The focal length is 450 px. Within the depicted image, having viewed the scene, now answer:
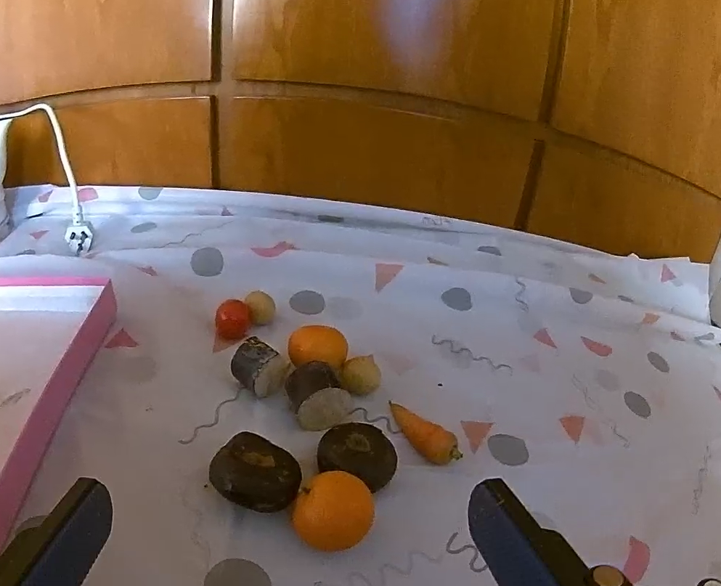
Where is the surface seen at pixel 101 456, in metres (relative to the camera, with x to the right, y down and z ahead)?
(-0.141, 0.088, 0.203)

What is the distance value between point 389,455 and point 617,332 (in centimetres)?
32.7

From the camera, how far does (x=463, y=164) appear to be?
51.6 cm

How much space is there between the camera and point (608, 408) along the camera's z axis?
0.32m

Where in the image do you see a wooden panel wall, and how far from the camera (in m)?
(299, 23), 0.428 m

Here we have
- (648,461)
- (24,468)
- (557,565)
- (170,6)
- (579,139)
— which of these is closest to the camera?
(557,565)

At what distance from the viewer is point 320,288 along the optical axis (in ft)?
1.29

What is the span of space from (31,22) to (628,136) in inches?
30.46

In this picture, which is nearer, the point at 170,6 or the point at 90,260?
the point at 90,260

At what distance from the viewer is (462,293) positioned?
409 millimetres

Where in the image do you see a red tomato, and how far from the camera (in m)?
[234, 317], 0.311 m

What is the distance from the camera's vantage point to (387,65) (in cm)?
45.6

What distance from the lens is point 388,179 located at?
52.4cm

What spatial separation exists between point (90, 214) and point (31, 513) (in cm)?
41.3

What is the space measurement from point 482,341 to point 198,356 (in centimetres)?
22.8

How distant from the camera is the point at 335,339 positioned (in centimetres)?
29.3

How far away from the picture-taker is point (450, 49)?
44.6 centimetres

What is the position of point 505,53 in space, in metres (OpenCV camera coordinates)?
(0.176, -0.278, 0.447)

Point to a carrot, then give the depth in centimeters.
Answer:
(424,431), 25.3 centimeters

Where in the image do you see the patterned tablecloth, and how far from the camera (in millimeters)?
(589, 497), 238 millimeters

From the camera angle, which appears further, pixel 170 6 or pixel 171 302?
pixel 170 6
